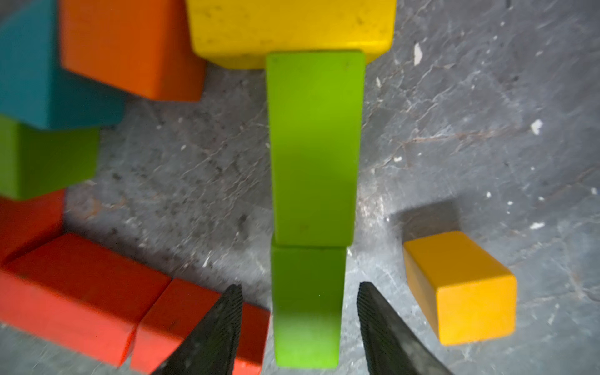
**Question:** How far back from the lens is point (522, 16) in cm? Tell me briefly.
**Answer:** Looks like 8.0 centimeters.

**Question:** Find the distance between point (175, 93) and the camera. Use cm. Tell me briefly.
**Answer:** It's roughly 7.3 centimeters from the lens.

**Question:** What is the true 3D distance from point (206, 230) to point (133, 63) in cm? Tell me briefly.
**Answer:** ~7.4 centimeters

